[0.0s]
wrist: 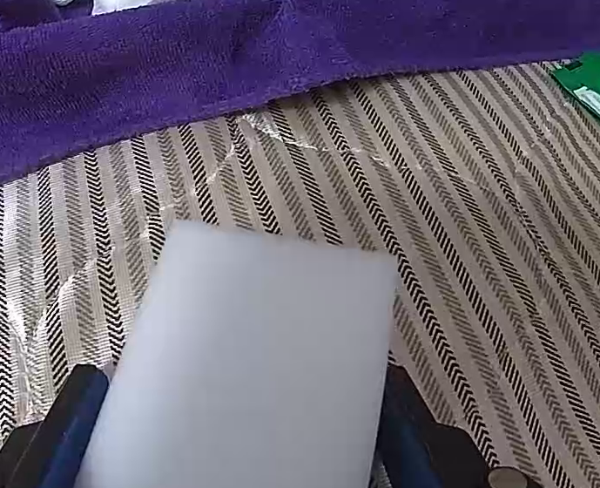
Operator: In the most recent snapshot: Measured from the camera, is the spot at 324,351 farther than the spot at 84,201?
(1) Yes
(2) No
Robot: 2
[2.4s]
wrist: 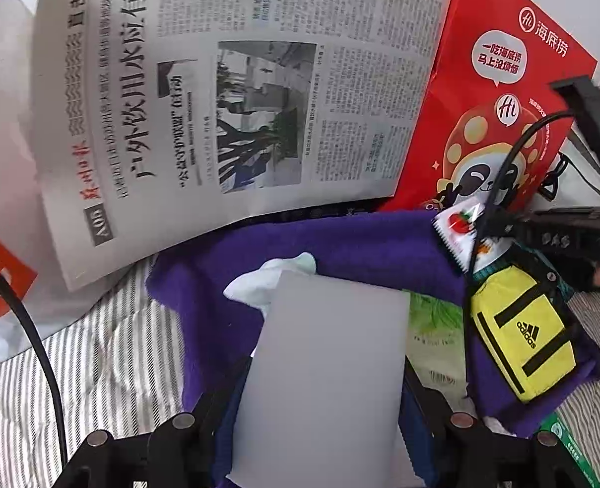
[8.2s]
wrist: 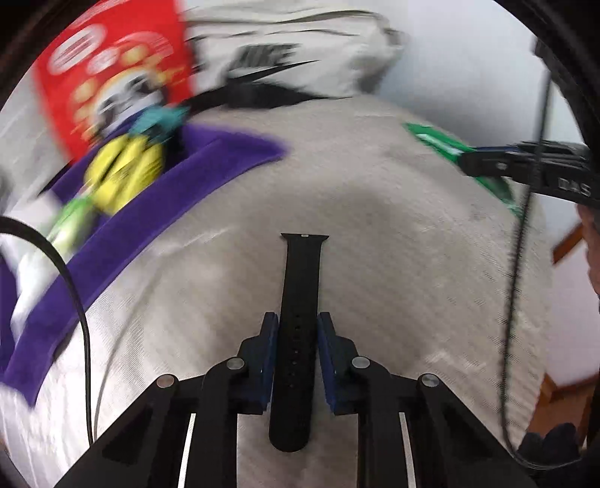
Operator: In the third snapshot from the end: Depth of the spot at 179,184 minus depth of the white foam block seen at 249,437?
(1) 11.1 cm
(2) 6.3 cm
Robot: 2
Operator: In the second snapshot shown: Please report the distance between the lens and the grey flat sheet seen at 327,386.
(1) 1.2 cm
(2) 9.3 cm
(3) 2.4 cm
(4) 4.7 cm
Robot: 2
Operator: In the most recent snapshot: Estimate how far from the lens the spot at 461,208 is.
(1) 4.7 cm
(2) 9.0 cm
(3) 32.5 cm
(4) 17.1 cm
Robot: 4
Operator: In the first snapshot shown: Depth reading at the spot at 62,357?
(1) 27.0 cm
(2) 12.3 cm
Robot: 2
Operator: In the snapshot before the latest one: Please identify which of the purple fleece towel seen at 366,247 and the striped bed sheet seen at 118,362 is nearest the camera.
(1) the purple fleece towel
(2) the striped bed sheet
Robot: 2
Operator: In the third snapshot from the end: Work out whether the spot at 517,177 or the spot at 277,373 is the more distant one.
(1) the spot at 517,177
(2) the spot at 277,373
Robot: 1
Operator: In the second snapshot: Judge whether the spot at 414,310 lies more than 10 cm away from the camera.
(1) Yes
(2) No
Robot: 1
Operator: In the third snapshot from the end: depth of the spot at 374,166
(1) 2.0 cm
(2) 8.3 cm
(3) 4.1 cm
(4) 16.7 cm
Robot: 4
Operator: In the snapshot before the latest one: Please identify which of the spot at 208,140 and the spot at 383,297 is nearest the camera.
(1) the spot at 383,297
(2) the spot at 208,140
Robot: 1
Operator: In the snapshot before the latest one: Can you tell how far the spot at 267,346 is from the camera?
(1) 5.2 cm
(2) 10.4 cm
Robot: 2
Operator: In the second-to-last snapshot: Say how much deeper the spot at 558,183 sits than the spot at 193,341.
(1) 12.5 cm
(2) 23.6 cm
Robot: 1
